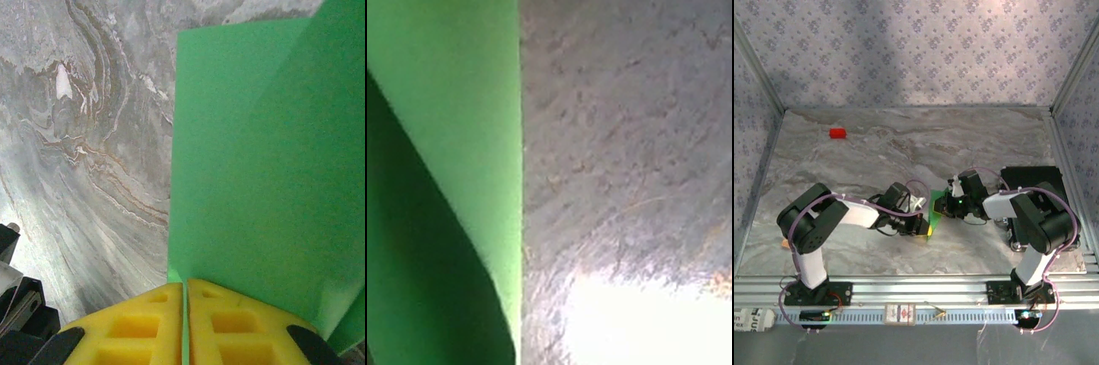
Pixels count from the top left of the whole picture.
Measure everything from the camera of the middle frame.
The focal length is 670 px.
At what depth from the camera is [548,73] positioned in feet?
0.324

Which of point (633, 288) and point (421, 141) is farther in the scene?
point (633, 288)

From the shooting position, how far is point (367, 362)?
7.6 cm

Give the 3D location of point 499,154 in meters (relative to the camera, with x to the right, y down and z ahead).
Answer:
(-0.006, -0.003, 0.084)

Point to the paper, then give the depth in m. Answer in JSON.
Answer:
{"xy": [406, 105], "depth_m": 0.070}

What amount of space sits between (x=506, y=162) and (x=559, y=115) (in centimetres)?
2.0

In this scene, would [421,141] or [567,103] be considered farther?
[567,103]

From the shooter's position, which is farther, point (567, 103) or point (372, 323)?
point (567, 103)

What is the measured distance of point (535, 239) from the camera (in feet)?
0.335

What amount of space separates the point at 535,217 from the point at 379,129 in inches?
1.44

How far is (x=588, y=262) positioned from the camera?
11.7cm

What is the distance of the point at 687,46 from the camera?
0.455 feet

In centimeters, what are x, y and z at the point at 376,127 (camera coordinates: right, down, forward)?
(-1.8, -0.6, 7.0)

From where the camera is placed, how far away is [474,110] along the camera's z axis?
7.9cm

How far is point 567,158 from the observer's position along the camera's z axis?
106 millimetres

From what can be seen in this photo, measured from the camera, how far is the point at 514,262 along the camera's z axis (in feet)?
0.288

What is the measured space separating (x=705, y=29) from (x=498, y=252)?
0.084 meters

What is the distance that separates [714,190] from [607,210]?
0.053m
